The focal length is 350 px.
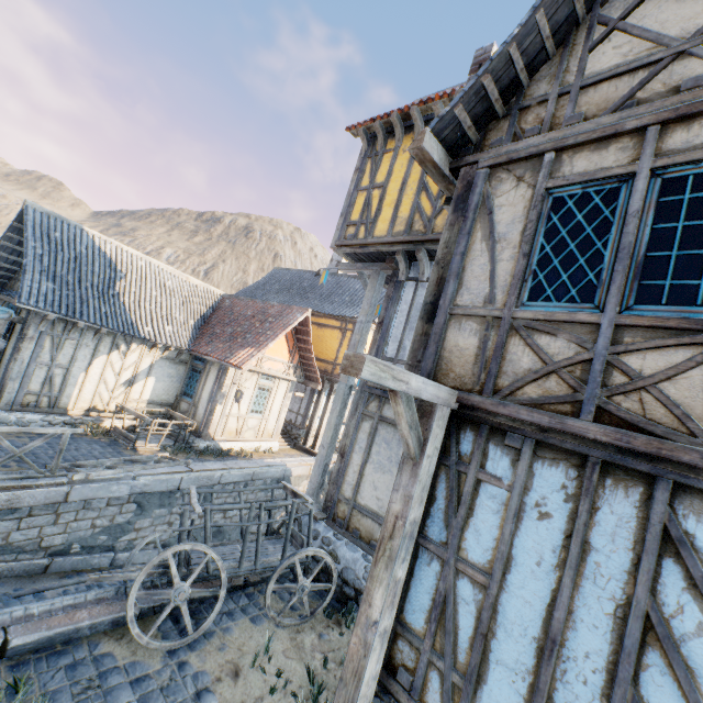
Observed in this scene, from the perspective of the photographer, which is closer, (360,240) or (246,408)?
(360,240)

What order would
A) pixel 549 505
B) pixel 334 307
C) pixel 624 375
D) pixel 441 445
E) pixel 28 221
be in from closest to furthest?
pixel 624 375
pixel 549 505
pixel 441 445
pixel 28 221
pixel 334 307

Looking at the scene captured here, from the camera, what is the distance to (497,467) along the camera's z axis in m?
3.50

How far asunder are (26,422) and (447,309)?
12.3 metres

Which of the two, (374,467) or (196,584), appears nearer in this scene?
(196,584)

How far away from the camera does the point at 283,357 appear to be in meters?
15.3

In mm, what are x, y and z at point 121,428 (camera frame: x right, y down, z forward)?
(-7416, 2496, 11328)

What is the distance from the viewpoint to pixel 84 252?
11820mm

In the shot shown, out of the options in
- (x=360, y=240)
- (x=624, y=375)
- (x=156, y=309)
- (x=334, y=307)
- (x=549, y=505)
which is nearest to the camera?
(x=624, y=375)

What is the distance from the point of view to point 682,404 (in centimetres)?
256

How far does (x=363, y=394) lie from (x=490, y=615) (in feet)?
16.3

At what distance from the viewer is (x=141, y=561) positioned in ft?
31.0

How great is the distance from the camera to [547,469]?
3.20 metres

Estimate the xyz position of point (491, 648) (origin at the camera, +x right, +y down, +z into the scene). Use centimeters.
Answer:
(124, 263, 312)

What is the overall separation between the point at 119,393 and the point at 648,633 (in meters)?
14.3

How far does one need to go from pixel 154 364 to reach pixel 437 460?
12.5m

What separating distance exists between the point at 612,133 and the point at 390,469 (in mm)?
5756

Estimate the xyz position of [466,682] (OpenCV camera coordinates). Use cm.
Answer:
(103, 296, 314)

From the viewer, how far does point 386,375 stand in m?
2.90

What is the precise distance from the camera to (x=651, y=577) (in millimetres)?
2553

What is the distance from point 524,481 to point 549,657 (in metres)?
1.32

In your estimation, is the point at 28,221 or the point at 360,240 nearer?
the point at 360,240

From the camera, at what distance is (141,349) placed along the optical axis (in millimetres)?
12695
